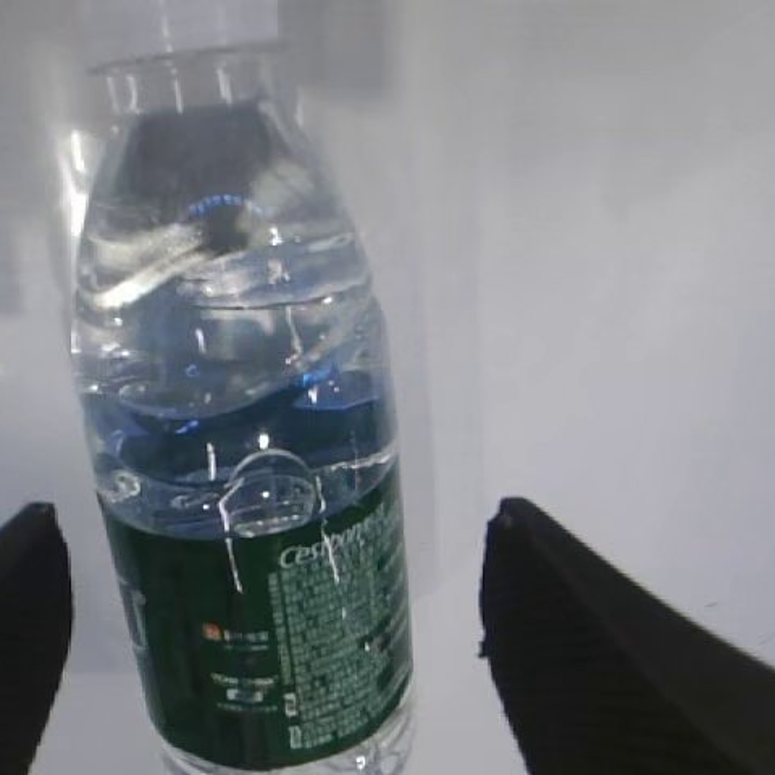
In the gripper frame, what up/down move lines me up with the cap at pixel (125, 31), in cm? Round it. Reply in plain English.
The up/down offset of the cap at pixel (125, 31) from the tool axis, in the tool frame, is 7 centimetres up.
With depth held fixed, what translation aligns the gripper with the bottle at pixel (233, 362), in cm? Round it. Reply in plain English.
Before approaching the bottle at pixel (233, 362), the arm must first move 1 centimetre left and 2 centimetres up.
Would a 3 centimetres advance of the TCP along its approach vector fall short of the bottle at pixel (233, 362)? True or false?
False.
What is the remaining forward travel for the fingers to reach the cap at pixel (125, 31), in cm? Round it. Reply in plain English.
Along the tool axis, the cap at pixel (125, 31) sits beyond the tool tip by 7 centimetres.
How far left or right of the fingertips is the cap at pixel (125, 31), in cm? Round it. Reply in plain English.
The lateral shift required before the jaws line up with the cap at pixel (125, 31) is 3 centimetres left.
